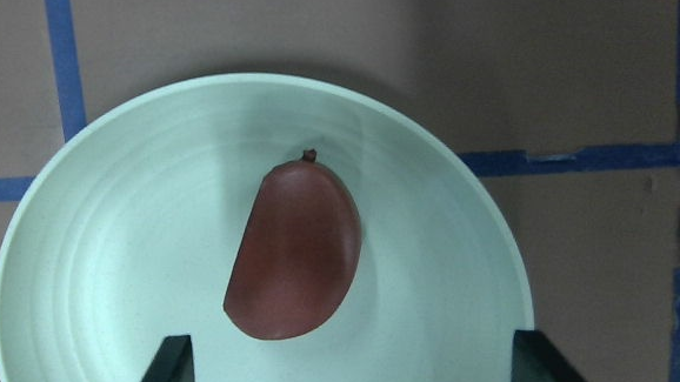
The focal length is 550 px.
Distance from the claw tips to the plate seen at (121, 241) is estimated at 4.2 in.
